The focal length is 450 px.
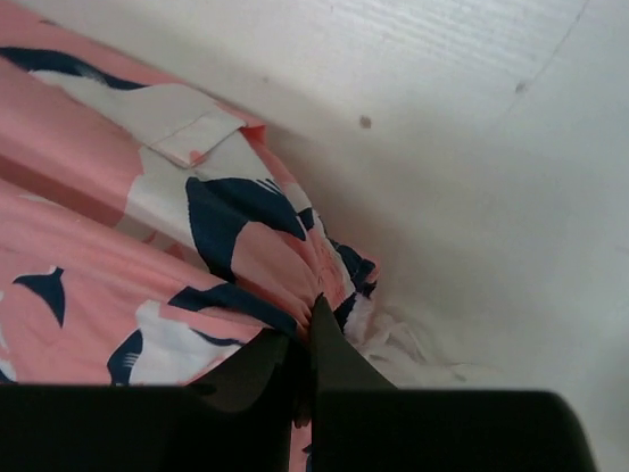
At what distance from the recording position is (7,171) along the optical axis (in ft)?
0.542

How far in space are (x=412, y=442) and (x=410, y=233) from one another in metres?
0.210

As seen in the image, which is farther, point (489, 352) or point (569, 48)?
point (489, 352)

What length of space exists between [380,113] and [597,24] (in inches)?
3.88

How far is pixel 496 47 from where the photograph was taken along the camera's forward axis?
198mm

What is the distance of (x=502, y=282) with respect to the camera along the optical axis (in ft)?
0.755

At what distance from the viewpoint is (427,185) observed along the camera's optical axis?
0.735 feet

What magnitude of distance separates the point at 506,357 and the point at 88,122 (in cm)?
23.5

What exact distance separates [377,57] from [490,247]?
0.110 meters

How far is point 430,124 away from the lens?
0.215 m

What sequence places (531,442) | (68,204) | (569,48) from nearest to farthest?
(531,442), (68,204), (569,48)

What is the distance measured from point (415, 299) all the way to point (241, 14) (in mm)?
172

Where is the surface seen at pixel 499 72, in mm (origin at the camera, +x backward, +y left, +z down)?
(-201, -85, -75)

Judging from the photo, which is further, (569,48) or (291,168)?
(291,168)

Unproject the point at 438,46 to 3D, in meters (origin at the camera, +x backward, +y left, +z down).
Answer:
(-0.204, -0.058, -0.087)

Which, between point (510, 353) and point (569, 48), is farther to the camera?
point (510, 353)

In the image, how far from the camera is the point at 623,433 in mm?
241

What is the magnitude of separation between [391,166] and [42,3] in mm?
206

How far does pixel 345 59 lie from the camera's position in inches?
8.48

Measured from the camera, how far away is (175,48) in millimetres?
233

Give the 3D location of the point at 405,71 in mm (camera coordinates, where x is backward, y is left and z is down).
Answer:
(-210, -44, -78)

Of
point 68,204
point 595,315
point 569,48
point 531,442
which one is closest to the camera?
point 531,442

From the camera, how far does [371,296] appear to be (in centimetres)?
24.5
